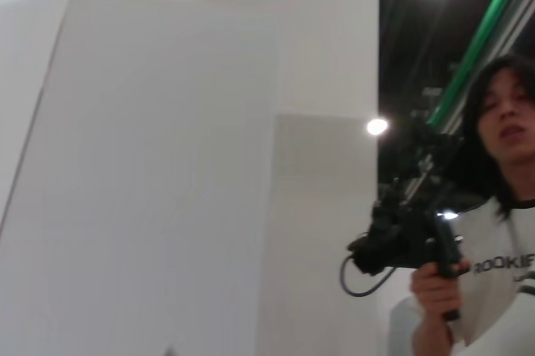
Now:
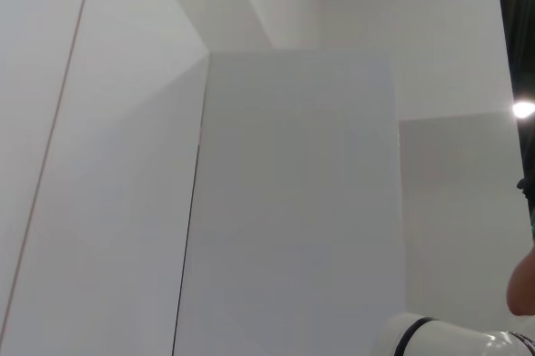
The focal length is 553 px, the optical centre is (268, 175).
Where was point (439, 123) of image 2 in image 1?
[307, 120]
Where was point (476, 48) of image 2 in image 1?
[350, 53]
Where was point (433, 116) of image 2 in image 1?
[302, 112]
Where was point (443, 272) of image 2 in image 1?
[292, 269]
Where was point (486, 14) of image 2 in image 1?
[364, 22]
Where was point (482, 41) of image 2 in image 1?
[357, 47]
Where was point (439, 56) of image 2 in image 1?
[316, 54]
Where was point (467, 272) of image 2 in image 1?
[314, 270]
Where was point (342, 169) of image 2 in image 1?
[212, 141]
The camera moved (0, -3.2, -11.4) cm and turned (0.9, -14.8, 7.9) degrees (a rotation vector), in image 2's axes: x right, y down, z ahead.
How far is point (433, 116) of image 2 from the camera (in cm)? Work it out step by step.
In image 1: (302, 112)
Lens distortion: small
Without the rotation = (302, 112) rotated by (-0.9, 14.8, -7.9) degrees = (441, 103)
Parallax in y = 103 - 116 = -13 px
Pixels from centre = 103 - 175 = -72 px
Depth = (focal length · move down - pixels from centre · move ahead) / parallax = (553 · (-3.2) - (-72) · (-11.4)) / (-13) = (-1769.6 - 820.8) / (-13) = -2590.4 / (-13) = 199.3 cm
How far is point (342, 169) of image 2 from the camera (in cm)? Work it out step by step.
In image 1: (212, 141)
Lens distortion: small
Without the rotation = (212, 141) rotated by (-0.9, 14.8, -7.9) degrees = (352, 148)
Parallax in y = 148 - 169 = -21 px
Pixels from centre = 148 - 175 = -27 px
Depth = (focal length · move down - pixels from centre · move ahead) / parallax = (553 · (-3.2) - (-27) · (-11.4)) / (-21) = (-1769.6 - 307.8) / (-21) = -2077.4 / (-21) = 98.9 cm
